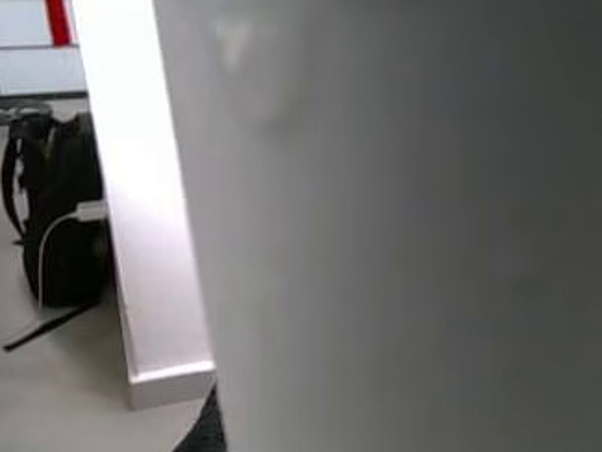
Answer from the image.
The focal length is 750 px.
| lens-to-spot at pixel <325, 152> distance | 47 millimeters |
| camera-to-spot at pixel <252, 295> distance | 54 millimeters |
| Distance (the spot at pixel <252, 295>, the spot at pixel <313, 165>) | 12 millimeters |
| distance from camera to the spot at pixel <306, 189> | 49 millimeters |
